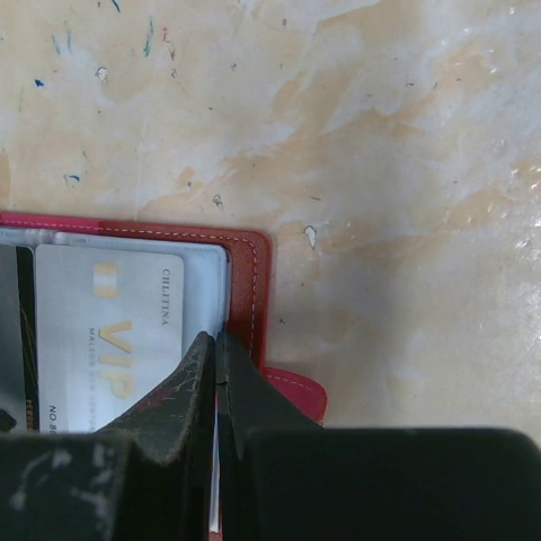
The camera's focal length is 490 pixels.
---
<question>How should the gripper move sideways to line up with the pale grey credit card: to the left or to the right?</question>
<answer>left</answer>
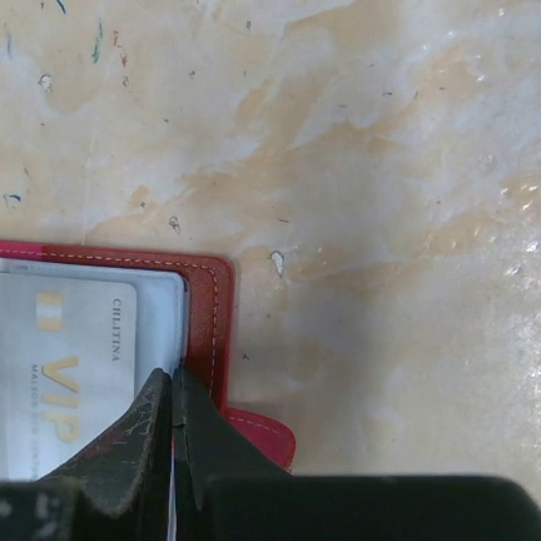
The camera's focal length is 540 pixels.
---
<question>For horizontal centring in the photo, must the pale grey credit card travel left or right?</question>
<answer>right</answer>
